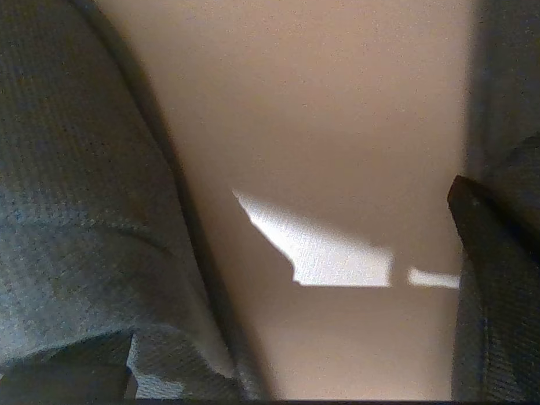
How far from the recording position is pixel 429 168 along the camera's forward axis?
4.47 inches

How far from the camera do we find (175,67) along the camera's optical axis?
0.119 meters

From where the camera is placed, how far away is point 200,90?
11.9 cm

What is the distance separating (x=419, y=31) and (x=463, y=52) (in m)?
0.014

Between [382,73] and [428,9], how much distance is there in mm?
21

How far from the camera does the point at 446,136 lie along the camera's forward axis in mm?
109

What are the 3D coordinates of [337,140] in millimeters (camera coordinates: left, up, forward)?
(-21, 19, 116)

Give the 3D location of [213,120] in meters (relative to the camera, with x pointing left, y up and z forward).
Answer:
(0.018, 0.026, 0.121)

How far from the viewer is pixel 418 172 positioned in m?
0.114

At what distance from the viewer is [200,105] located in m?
0.120

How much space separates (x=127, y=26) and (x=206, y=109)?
3.6cm

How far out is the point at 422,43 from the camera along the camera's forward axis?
0.106m

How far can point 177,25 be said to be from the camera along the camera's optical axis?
11.5 cm

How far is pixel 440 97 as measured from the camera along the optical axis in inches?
4.24

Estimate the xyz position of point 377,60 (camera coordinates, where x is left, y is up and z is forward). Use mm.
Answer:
(-32, 42, 108)
